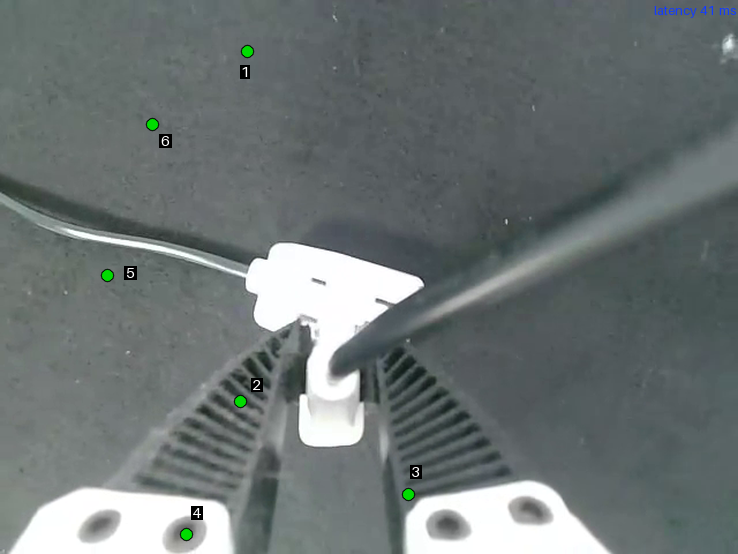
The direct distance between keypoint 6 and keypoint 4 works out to 5.8 inches.
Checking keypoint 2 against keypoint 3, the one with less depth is keypoint 3.
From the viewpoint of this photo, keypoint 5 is 7.4 inches away.
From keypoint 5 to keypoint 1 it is 3.6 inches.
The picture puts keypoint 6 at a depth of 7.1 inches.
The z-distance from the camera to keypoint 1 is 6.9 inches.
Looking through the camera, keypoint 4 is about 3.0 inches away.
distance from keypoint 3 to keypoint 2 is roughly 1.6 inches
